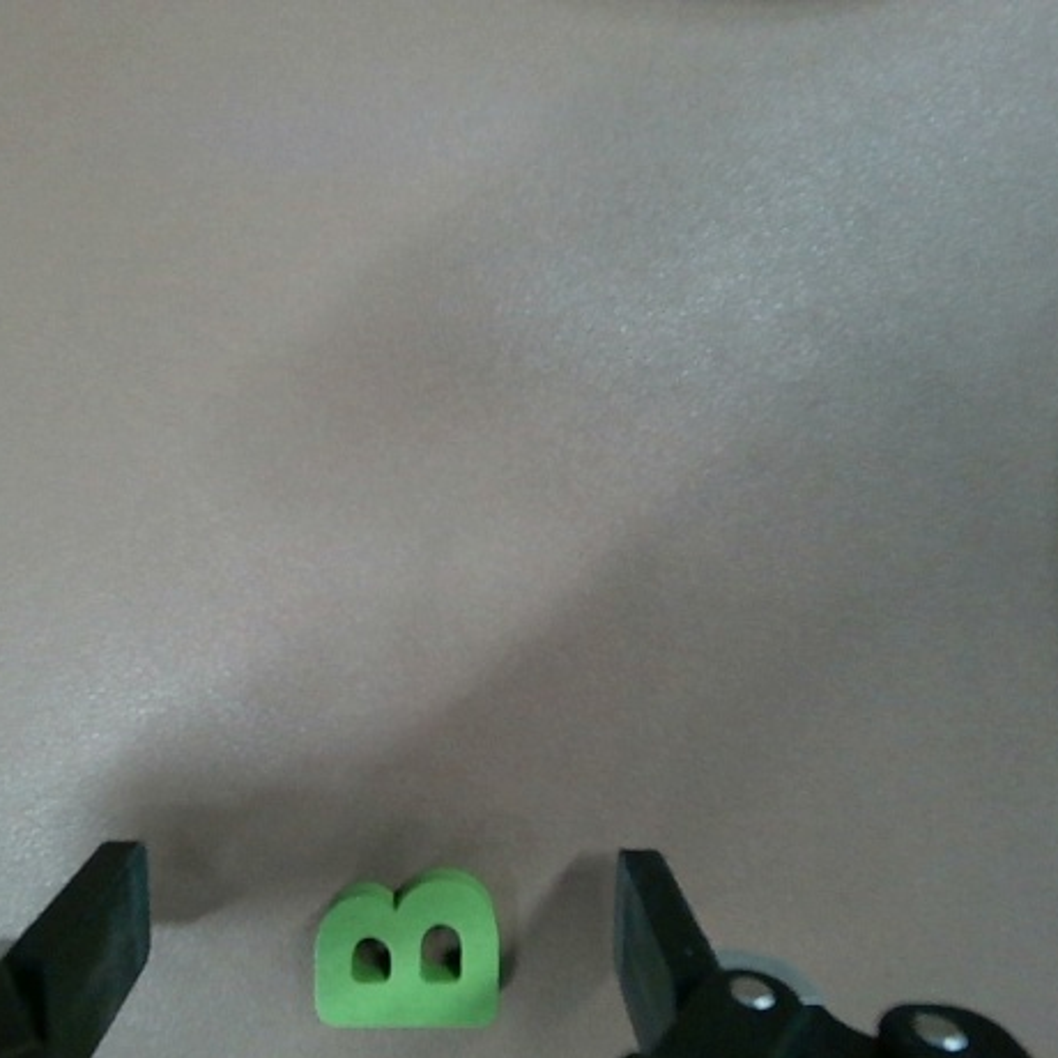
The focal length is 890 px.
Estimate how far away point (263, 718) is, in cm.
15.9
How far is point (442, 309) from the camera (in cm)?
15.9
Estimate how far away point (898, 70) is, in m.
0.159
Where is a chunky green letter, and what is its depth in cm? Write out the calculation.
Position in the image: (380, 978)
Opposite edges: (316, 948), (497, 948)
Apparent size = 497 - 316 = 181 px
Actual size ≈ 3.1 cm
Distance from the camera = focal length · actual size / apparent size = 890 · 3.1 / 181 = 15.2 cm
